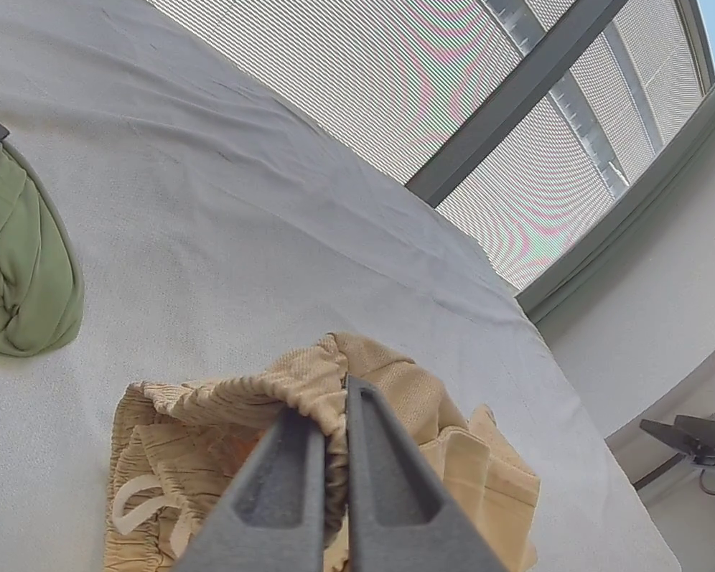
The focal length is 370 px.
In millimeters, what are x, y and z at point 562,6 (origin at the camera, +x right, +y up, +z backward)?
(873, 1066, -1122)

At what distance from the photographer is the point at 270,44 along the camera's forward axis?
0.974m

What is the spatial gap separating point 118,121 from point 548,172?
170.8cm

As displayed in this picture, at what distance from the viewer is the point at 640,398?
1601 millimetres

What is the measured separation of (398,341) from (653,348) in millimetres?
1798

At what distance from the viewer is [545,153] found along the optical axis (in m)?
1.478

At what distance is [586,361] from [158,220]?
6.931 ft

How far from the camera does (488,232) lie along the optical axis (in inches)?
67.51

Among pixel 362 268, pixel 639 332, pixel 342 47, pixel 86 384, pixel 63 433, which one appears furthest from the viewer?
pixel 639 332

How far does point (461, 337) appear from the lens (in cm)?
71.9

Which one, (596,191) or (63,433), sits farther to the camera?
(596,191)

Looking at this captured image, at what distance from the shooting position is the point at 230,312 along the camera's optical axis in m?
0.332

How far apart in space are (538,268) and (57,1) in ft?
7.448

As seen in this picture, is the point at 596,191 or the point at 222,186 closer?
the point at 222,186

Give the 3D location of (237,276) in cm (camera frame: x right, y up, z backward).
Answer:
(-12.1, 0.7, -36.9)

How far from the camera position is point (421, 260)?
0.851 metres

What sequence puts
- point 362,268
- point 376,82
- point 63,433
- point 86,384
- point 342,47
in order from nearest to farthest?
point 63,433 < point 86,384 < point 362,268 < point 342,47 < point 376,82

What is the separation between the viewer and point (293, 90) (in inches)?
43.72

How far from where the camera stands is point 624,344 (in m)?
1.722

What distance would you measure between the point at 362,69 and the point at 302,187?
0.751 m

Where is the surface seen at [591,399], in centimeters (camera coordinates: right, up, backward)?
(118.1, -62.7, -176.8)

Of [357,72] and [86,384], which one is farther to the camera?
[357,72]

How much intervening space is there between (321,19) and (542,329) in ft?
6.334
